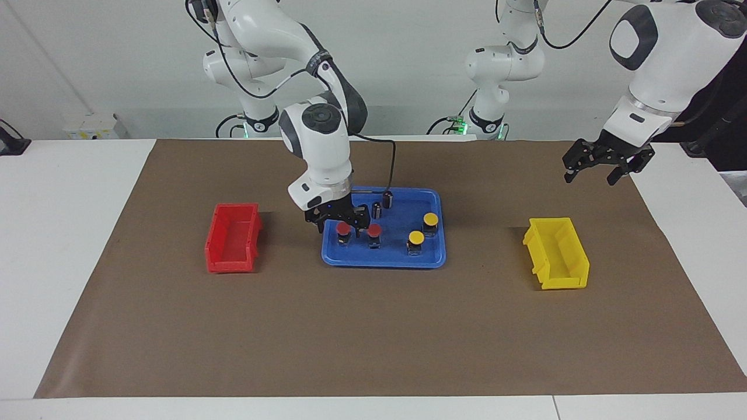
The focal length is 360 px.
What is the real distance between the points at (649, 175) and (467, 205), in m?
0.635
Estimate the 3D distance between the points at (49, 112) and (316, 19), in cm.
147.5
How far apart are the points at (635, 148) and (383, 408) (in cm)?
70.4
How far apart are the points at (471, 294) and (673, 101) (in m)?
0.577
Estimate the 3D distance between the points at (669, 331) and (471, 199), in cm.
58.3
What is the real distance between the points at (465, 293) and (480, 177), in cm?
41.0
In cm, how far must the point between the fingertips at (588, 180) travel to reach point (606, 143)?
12.1
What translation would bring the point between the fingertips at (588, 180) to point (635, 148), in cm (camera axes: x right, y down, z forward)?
0.7, -4.6, -12.5
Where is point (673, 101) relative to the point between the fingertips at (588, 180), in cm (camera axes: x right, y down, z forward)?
0.4, -10.3, -20.9
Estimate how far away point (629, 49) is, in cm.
56.9
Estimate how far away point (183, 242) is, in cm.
99.3
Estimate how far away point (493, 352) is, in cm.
84.1
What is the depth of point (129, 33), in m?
1.532
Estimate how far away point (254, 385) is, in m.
0.789
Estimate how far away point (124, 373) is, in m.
0.803
